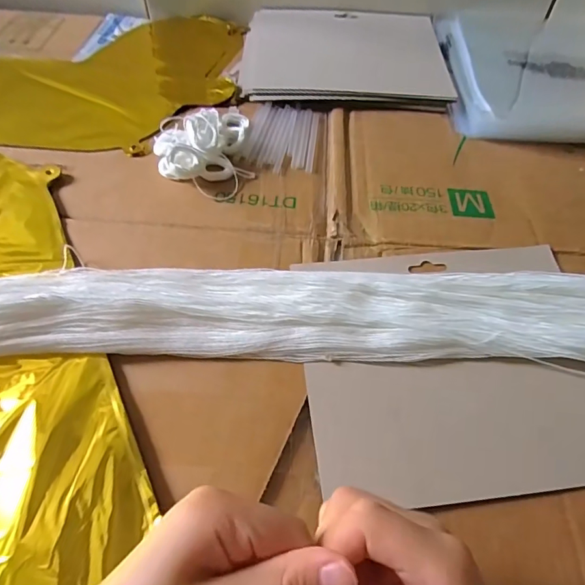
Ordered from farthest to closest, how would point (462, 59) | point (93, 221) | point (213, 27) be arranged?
1. point (213, 27)
2. point (462, 59)
3. point (93, 221)

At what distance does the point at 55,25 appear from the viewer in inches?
21.36

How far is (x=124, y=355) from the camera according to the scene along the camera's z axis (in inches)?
11.17

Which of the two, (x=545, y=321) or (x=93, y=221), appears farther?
(x=93, y=221)

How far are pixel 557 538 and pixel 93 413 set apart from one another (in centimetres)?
25.3

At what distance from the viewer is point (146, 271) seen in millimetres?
300

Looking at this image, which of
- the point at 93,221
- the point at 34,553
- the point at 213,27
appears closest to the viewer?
the point at 34,553

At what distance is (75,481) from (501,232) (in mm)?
324

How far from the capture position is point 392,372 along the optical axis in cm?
28.3

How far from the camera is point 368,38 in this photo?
0.51 meters

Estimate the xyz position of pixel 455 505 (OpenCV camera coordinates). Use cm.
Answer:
(8.5, 11.1, 24.0)

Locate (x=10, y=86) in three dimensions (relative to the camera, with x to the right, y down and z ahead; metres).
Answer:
(-0.265, -0.193, 0.448)

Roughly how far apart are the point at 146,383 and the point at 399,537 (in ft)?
0.56

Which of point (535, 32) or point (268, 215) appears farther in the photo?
point (535, 32)

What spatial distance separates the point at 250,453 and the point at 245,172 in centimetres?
22.9

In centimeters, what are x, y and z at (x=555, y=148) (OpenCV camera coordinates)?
(24.1, -13.2, 42.2)

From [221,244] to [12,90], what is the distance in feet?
0.92

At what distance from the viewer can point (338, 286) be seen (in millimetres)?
296

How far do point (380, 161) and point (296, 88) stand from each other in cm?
12.7

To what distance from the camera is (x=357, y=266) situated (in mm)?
331

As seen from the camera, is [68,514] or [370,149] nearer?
[68,514]

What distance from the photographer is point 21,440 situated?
0.25 meters

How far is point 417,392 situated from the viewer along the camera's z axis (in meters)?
0.28
